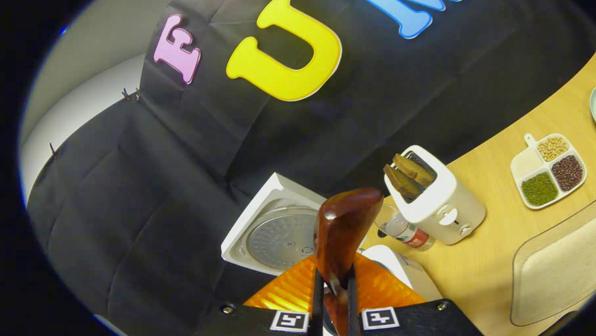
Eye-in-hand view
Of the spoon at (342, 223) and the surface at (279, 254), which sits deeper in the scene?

surface at (279, 254)

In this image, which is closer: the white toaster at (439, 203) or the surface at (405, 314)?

surface at (405, 314)

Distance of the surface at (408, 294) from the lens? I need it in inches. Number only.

3.0

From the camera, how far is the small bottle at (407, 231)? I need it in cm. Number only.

37.0

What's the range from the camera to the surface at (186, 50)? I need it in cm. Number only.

57.9

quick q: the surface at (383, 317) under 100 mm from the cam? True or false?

true

